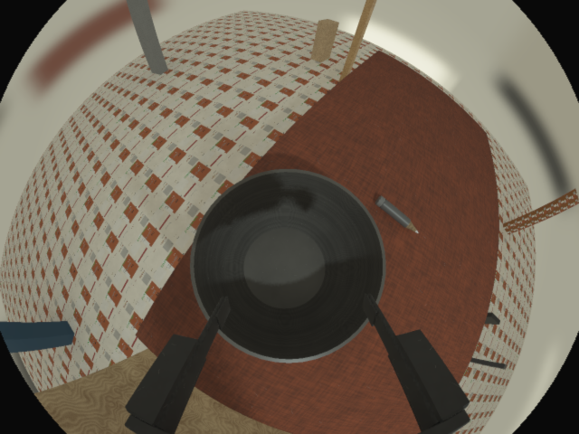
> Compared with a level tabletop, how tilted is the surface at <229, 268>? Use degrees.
60
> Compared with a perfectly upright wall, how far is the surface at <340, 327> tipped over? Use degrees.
9
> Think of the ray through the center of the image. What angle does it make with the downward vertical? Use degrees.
19
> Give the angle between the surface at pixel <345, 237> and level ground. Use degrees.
68
